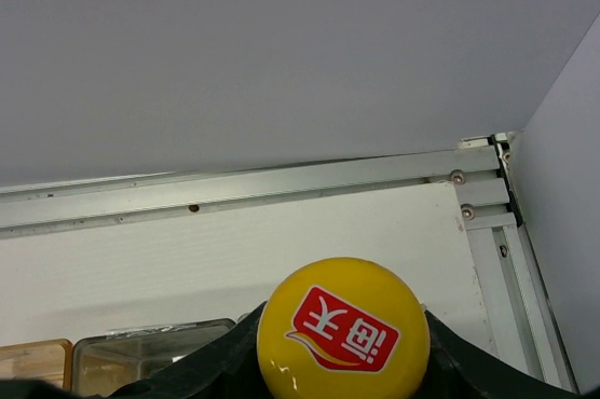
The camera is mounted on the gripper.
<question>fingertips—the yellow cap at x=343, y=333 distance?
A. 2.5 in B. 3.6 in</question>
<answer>A</answer>
